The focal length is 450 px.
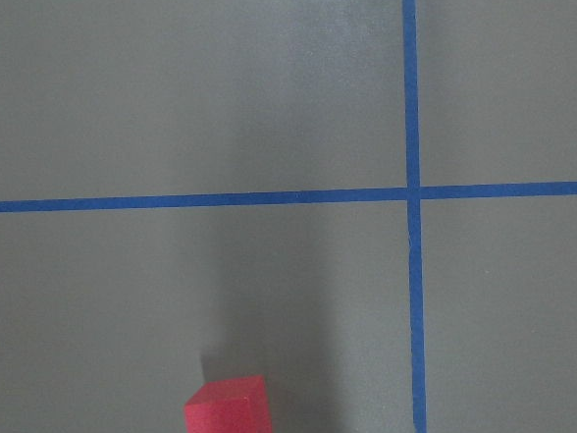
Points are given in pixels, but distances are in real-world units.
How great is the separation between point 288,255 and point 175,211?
10.5cm

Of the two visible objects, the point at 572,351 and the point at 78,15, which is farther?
the point at 78,15

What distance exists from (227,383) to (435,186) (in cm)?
23.1

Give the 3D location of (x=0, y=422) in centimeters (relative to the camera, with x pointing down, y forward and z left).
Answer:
(18.7, 40.9, 26.2)

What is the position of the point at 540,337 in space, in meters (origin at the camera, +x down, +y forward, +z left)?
(0.094, 0.351, -0.195)

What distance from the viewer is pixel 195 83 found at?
0.386 meters

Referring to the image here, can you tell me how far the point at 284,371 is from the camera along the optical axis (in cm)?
37.6

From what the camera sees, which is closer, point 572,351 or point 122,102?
point 572,351

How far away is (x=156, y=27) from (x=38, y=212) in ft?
0.640

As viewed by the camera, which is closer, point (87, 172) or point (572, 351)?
point (572, 351)

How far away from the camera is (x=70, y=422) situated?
1.315ft

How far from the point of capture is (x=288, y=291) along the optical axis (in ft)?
1.234

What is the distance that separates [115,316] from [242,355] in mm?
118

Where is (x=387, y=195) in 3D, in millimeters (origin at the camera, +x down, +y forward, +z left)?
(-17, 365, -79)

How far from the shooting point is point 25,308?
0.407 m

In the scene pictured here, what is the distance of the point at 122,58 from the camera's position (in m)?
0.396

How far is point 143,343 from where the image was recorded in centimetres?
39.2

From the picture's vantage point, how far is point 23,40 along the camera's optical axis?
0.409 metres

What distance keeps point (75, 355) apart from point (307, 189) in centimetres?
25.3

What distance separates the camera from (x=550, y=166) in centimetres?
34.9

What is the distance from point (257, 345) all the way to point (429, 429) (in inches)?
6.00
